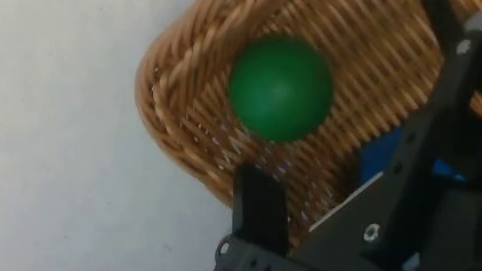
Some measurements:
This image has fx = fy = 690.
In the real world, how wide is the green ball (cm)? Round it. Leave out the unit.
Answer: 4
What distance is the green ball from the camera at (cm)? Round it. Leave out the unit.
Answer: 28
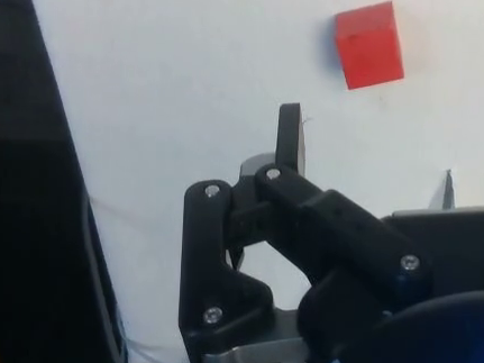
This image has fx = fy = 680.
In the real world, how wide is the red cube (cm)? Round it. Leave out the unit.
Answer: 5
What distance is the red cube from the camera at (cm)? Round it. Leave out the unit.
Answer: 56
